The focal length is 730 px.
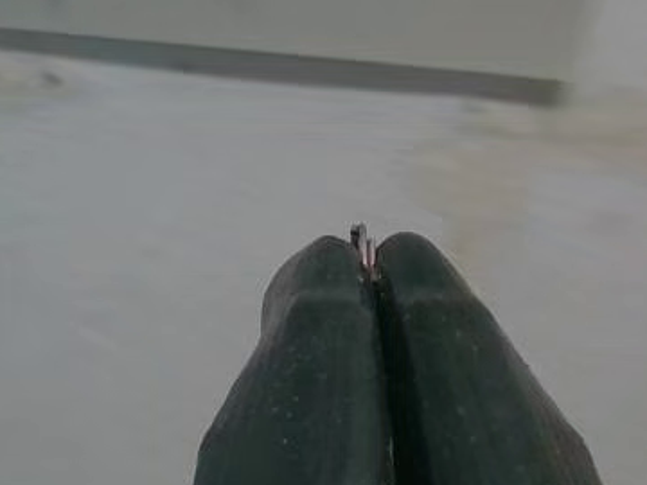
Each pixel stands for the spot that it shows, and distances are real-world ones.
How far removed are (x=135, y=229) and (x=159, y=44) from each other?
8.1 cm

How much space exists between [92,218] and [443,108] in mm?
153

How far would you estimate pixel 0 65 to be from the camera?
28.0 cm

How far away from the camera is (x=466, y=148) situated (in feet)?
0.970

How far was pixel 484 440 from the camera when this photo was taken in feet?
0.203

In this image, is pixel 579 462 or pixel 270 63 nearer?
pixel 579 462

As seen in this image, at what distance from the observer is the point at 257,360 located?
0.071 m

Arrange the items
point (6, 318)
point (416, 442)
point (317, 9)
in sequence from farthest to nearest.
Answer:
point (6, 318) > point (317, 9) > point (416, 442)

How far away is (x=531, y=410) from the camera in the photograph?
6.6cm

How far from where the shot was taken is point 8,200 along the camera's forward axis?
1.006 feet

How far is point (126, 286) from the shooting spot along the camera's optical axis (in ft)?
1.067

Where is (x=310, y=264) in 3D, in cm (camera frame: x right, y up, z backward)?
(-0.2, -0.3, -8.5)

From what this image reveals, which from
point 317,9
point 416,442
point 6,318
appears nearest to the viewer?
point 416,442

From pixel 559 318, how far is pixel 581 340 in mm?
16

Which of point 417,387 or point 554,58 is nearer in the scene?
point 417,387

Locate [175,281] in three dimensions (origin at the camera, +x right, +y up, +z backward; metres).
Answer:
(-0.066, -0.017, -0.324)

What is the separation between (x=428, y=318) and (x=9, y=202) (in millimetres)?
275

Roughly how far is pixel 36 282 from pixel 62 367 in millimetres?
46

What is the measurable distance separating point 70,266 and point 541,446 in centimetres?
28.9

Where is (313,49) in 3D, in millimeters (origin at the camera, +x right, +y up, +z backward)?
(-4, 73, -275)

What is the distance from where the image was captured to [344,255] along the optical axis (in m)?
0.089

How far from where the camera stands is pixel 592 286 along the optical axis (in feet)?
1.068

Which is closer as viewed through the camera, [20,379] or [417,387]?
[417,387]
